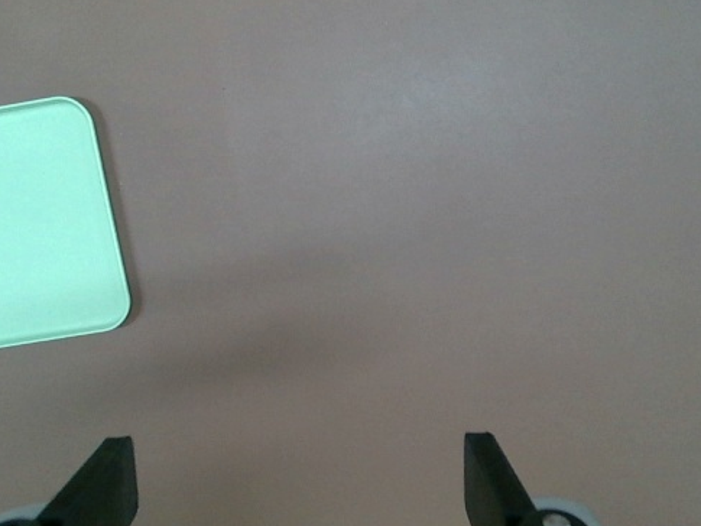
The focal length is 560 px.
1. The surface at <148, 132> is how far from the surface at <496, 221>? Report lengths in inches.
15.6in
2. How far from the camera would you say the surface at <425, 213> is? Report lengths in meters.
0.622m
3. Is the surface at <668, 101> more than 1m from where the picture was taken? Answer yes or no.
No
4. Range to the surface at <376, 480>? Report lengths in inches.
26.6in
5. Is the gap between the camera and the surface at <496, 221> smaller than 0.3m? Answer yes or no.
No
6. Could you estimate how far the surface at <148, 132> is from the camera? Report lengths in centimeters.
60.4cm
